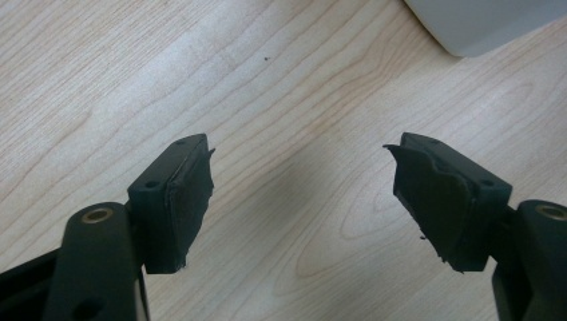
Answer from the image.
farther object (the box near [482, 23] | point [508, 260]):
the box near [482, 23]
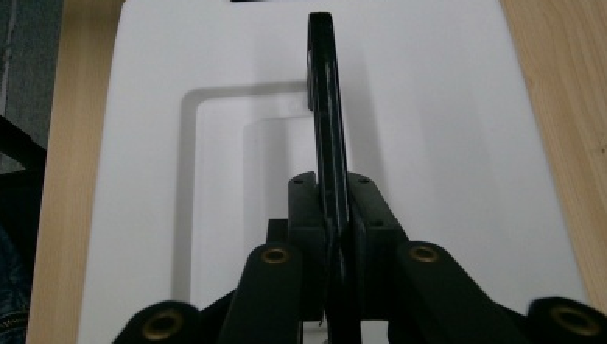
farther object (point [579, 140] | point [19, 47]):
point [19, 47]
